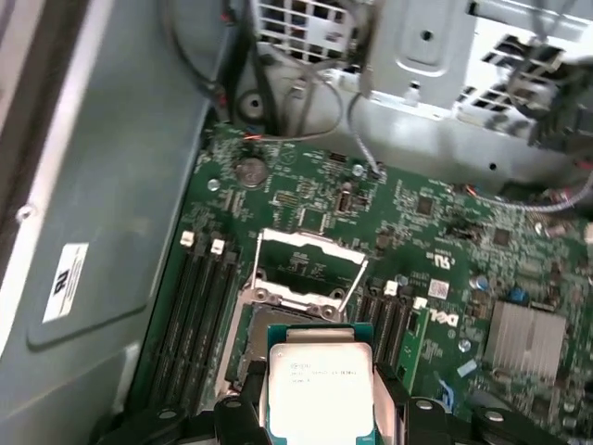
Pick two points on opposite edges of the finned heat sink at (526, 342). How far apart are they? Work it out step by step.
Real span ~ 4.7 cm
Edges: (490, 334), (560, 350)
Span in pixels = sqrt((560 - 490)**2 + (350 - 334)**2) = 72 px
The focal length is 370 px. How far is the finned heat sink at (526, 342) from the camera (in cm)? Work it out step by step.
Depth = focal length * real span / span in pixels = 370 * 4.7 / 72 = 24.2 cm
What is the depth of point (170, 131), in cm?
20.7
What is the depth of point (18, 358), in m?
0.125
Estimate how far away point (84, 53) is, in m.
0.105
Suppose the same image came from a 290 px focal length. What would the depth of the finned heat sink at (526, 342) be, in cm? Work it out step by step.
Depth = focal length * real span / span in pixels = 290 * 4.7 / 72 = 18.9 cm
